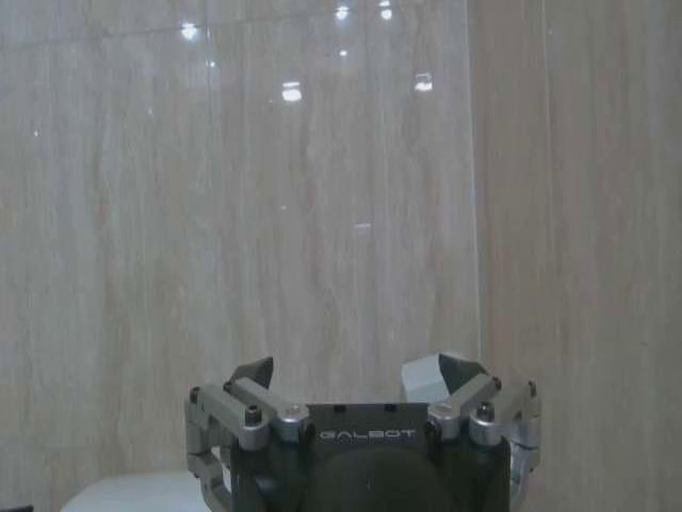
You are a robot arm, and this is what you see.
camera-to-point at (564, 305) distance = 37 cm.
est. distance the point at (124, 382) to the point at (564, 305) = 74 cm.
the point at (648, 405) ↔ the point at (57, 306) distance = 90 cm.
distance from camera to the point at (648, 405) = 27 cm.
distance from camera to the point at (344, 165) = 64 cm.
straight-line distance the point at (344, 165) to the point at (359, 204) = 6 cm.
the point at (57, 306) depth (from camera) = 67 cm.
